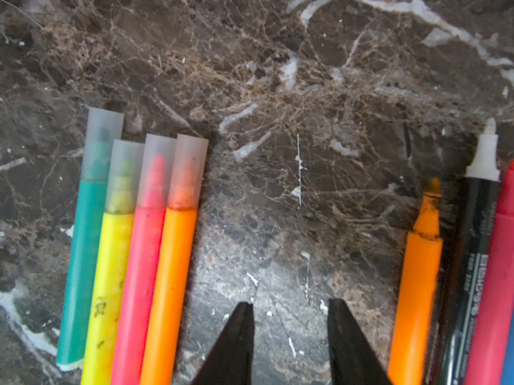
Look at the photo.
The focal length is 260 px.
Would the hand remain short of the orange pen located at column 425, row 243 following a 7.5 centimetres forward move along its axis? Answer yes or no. No.
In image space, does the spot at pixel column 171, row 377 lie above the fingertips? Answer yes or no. No.
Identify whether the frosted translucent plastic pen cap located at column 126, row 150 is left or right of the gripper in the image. left
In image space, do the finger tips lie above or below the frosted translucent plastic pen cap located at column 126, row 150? Below.
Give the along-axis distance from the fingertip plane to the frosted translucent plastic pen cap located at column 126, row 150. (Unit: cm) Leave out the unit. 6.0
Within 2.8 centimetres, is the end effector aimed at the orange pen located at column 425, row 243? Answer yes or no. No.
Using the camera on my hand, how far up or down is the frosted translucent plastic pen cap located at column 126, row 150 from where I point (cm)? up by 3.4
